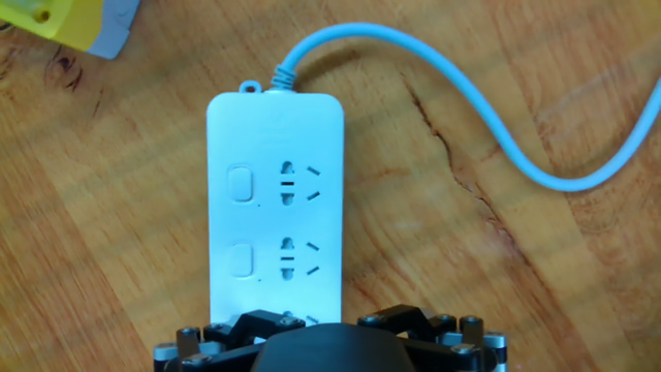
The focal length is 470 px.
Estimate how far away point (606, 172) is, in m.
0.282
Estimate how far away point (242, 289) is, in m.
0.262
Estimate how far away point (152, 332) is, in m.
0.294
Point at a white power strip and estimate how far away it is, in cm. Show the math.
Pixel: (274, 129)
Edges: (209, 203), (342, 203)
Size in the image = 342 - 209 = 133 px
Actual size: about 7.3 cm
Depth = focal length * actual size / size in the image = 470 * 7.3 / 133 = 25.8 cm
